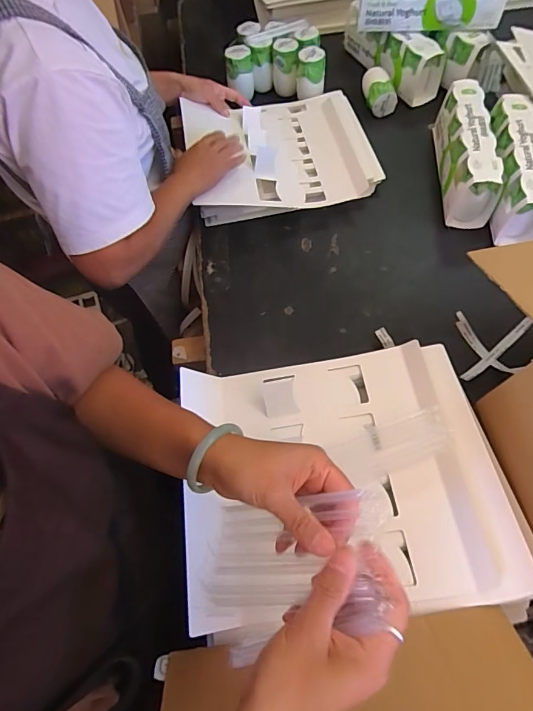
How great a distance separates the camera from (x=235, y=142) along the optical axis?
0.721 meters

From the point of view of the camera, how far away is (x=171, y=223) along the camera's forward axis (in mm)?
629

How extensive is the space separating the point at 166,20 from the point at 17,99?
41.88 inches

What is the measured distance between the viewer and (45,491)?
27.1 cm

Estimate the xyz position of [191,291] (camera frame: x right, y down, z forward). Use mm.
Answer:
(-149, -126, 839)

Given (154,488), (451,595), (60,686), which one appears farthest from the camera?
(154,488)

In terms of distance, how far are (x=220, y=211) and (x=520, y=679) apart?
28.58 inches

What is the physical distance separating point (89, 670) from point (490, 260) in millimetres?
560

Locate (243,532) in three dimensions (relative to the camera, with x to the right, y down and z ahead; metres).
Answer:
(-0.019, 0.151, 0.360)

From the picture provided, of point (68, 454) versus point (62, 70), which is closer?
point (68, 454)

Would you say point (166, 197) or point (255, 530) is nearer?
point (255, 530)

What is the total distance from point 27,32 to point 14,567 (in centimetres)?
48.6

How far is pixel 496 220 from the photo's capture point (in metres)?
0.696

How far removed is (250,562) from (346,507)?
0.096 m

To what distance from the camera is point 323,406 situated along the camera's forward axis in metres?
0.514

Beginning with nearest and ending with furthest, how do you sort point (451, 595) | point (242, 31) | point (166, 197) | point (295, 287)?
point (451, 595) < point (166, 197) < point (295, 287) < point (242, 31)

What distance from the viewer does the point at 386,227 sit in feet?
2.468

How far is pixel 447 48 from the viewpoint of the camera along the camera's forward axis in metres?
0.851

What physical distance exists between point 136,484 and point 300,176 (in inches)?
23.66

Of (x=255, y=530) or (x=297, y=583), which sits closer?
(x=297, y=583)

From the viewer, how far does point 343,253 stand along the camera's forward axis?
28.88 inches

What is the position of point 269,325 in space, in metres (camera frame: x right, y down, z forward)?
(0.005, -0.048, 0.678)

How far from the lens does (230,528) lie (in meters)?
0.370
